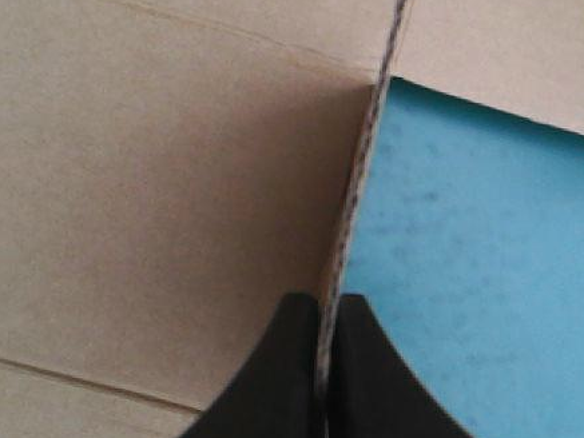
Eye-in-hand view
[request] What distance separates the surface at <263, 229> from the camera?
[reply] It's roughly 188mm from the lens.
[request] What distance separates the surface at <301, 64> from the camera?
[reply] It's roughly 188mm from the lens.
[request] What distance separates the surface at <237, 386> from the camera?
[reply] It's roughly 89mm from the lens.
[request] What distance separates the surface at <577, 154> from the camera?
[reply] It's roughly 200mm from the lens.
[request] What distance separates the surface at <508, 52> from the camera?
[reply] It's roughly 196mm from the lens.
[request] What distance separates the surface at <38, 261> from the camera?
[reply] It's roughly 182mm from the lens.
